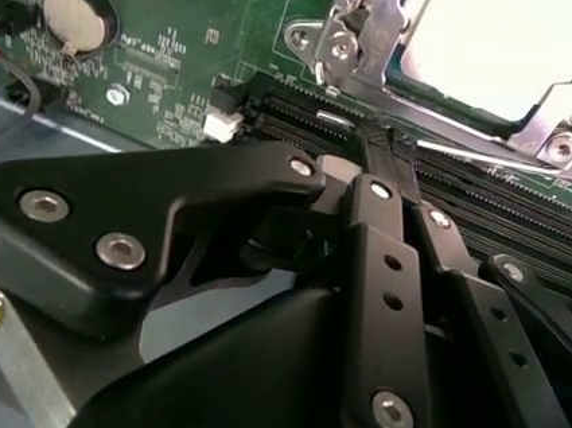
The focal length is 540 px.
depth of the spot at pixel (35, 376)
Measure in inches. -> 2.8in
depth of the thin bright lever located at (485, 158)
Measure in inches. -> 6.3in
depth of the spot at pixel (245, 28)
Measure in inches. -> 6.2in
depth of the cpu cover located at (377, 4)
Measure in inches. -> 5.3in
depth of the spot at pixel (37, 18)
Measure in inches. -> 6.9in
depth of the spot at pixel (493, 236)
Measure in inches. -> 7.0in
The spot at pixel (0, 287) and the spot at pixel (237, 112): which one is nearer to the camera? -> The spot at pixel (0, 287)
